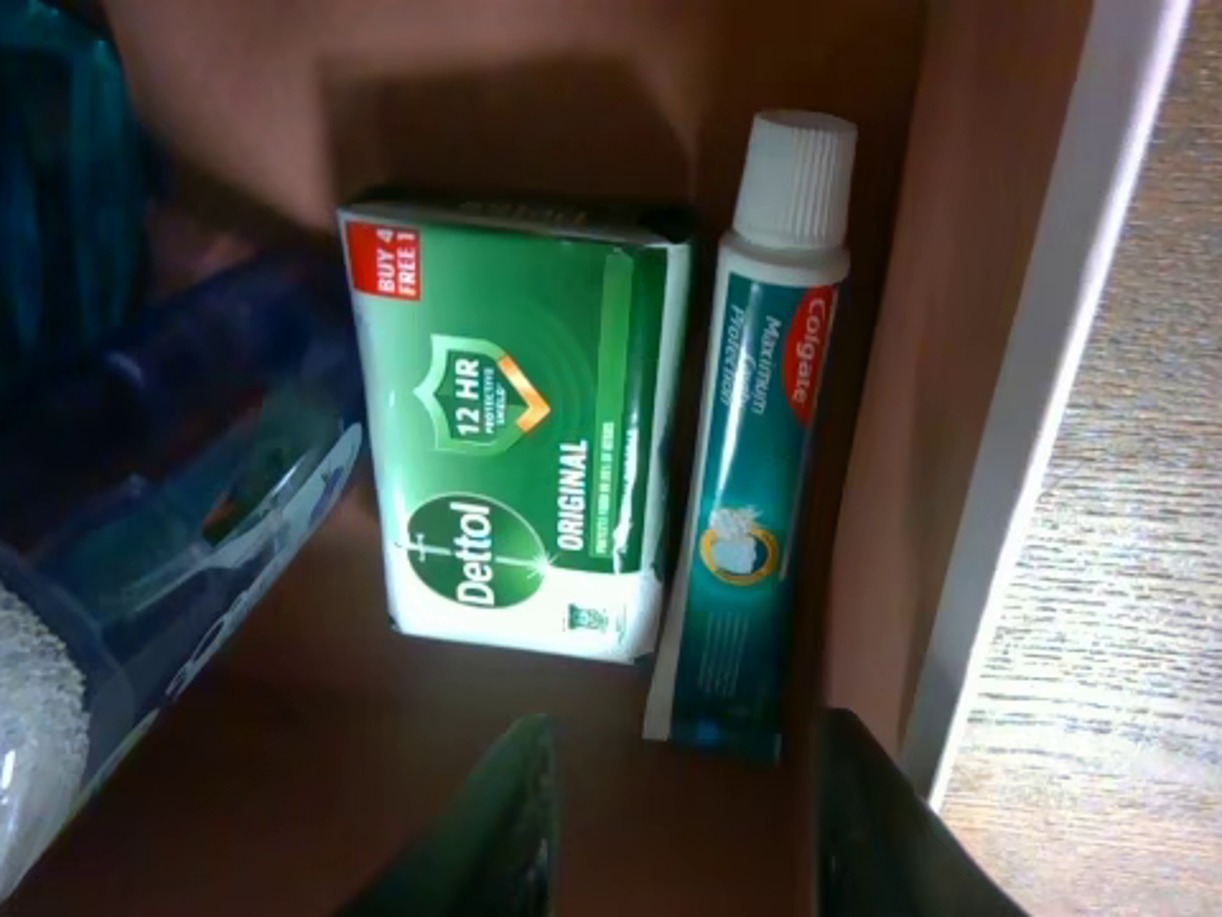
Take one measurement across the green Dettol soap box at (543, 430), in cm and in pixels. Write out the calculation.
Actual size ~ 5.2 cm
Endpoints: (371, 421), (663, 437)
Apparent size = sqrt((663 - 371)**2 + (437 - 421)**2) = 292 px
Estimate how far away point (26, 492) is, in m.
0.097
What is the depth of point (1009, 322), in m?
0.062
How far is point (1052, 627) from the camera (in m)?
0.184
